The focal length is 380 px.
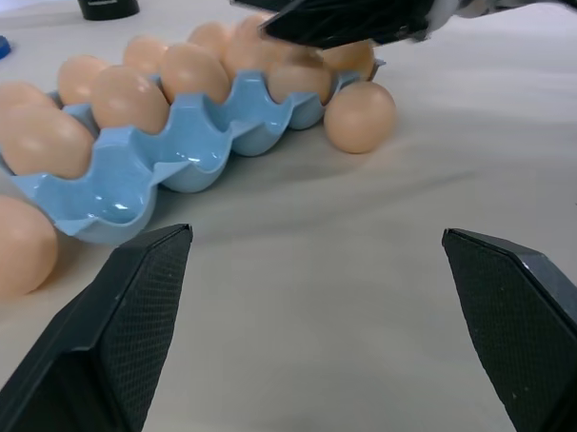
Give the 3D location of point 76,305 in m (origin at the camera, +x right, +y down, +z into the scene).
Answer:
(-0.036, 0.015, 0.064)

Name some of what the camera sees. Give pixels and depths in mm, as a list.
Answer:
- carton (192, 152): 213 mm

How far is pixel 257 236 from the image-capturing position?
186 mm

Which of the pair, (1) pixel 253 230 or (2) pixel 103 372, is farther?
(1) pixel 253 230

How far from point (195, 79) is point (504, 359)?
0.218m

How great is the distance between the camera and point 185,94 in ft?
0.719

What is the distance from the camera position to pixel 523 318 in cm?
6.9

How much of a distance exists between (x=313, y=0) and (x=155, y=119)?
4.26 inches

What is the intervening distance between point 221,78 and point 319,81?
0.063m

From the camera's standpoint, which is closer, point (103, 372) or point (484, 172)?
point (103, 372)

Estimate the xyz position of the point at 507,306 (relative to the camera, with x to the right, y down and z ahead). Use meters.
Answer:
(0.044, 0.018, 0.073)

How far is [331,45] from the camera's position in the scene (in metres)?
0.201

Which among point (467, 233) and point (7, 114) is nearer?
point (467, 233)

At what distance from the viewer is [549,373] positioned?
6.2cm

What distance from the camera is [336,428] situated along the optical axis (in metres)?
0.105

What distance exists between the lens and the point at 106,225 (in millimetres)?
163

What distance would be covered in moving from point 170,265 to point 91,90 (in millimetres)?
175

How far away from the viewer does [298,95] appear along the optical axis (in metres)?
0.238
